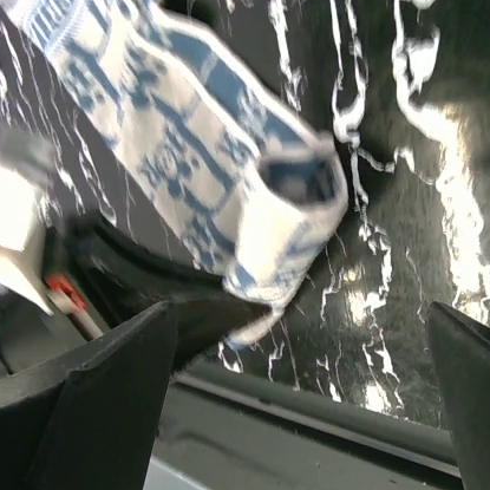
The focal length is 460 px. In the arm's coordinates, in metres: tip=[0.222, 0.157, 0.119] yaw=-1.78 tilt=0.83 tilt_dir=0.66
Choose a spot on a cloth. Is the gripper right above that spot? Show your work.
Cloth: pixel (245, 148)
Where the gripper would land: (442, 227)
Error right in the picture ≈ -0.129 m
Error up in the picture ≈ 0.028 m
Picture right, in the arm's axes = (cos(yaw), sin(yaw)) = (cos(-1.78), sin(-1.78)) = (-0.208, -0.978)
Picture up, in the arm's axes = (-sin(yaw), cos(yaw)) = (0.978, -0.208)
Move = error right × picture right + error up × picture up = -0.129 × (-0.208, -0.978) + 0.028 × (0.978, -0.208) = (0.054, 0.120) m
New position = tip + move = (0.222, 0.157) + (0.054, 0.120) = (0.276, 0.277) m
Distance to move = √(0.054² + 0.120²) = 0.132 m
Lined up (within 0.02 m)? 0.132 ≥ 0.02, so no
